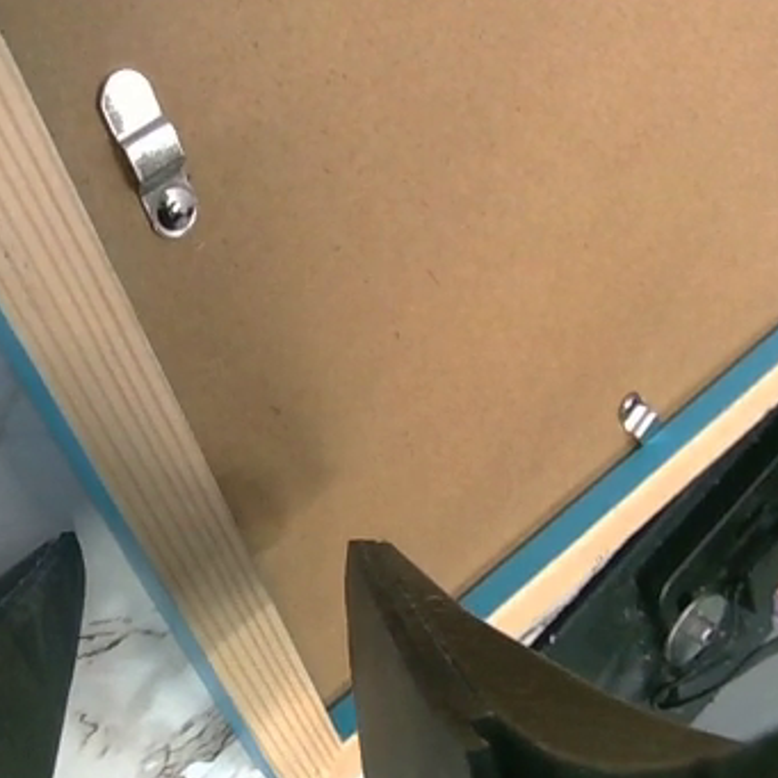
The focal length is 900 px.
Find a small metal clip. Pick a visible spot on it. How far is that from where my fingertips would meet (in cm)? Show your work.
Where the fingertips would meet: at (218, 564), depth ≈ 14.9 cm
Small metal clip: at (147, 138), depth ≈ 11.7 cm
Ahead = object depth − fingertip depth = 11.7 − 14.9 = -3.2 cm
Right of the fingertips ≈ -0.8 cm
Down from the fingertips ≈ -6.0 cm
Total distance = √(ahead² + right² + down²) = √((-3.2)² + (-0.8)² + (-6.0)²) = 6.8 cm
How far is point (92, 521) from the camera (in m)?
0.152
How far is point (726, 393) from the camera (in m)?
0.225
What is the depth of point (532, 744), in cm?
6.3
